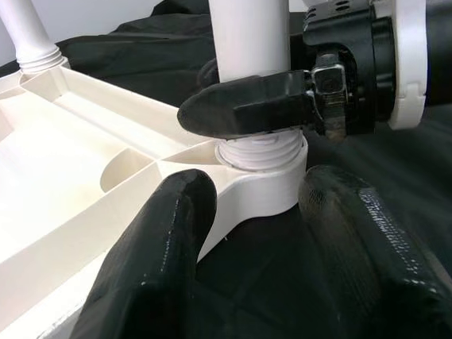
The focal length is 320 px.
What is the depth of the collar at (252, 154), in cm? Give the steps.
Actual span ≈ 4.9 cm
Opposite edges: (219, 160), (303, 145)
Span in the image = √((303 − 219)² + (160 − 145)²) = 85 px
Depth = focal length × actual span ÷ span in the image = 320 × 4.9 ÷ 85 = 18.4 cm
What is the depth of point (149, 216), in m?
0.07
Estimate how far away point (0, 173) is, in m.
0.27
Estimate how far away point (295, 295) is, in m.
0.16
